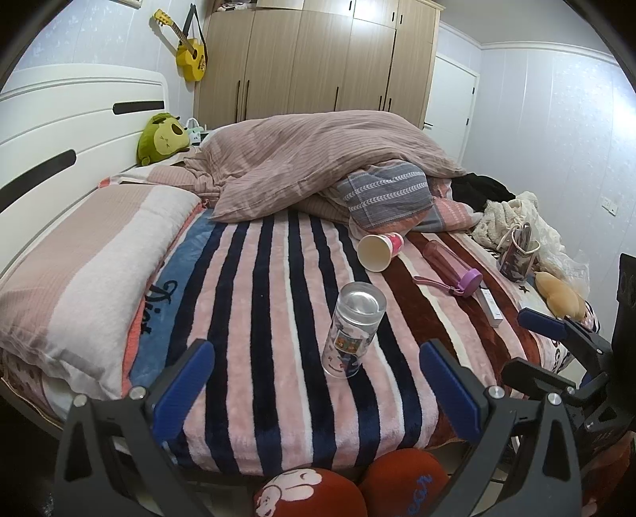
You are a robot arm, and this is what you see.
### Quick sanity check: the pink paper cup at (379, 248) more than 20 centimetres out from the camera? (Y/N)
Y

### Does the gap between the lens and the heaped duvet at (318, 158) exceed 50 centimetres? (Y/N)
Y

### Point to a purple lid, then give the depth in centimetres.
(471, 283), 47 centimetres

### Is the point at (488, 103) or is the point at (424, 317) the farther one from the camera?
The point at (488, 103)

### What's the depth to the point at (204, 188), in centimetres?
About 72 centimetres

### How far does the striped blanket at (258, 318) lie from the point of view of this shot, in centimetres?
About 39 centimetres

